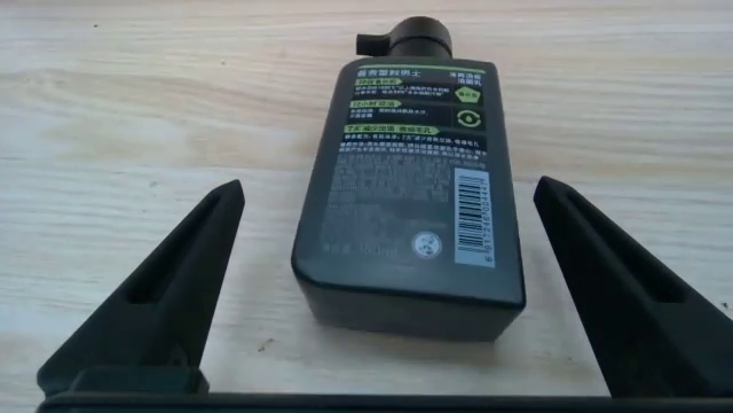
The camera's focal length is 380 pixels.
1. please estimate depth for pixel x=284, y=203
6.5 inches
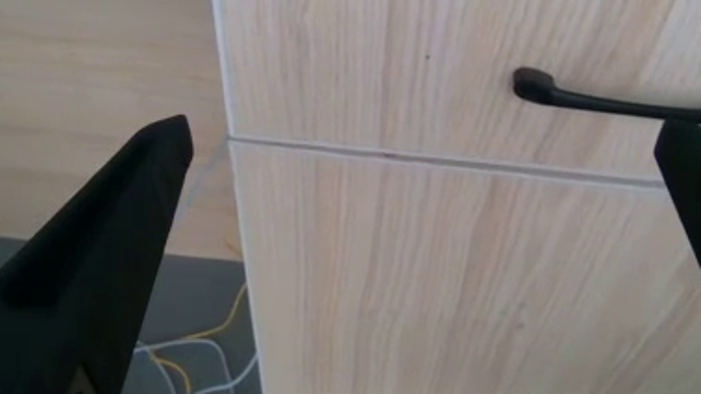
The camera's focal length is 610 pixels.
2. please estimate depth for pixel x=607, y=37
11.2 inches
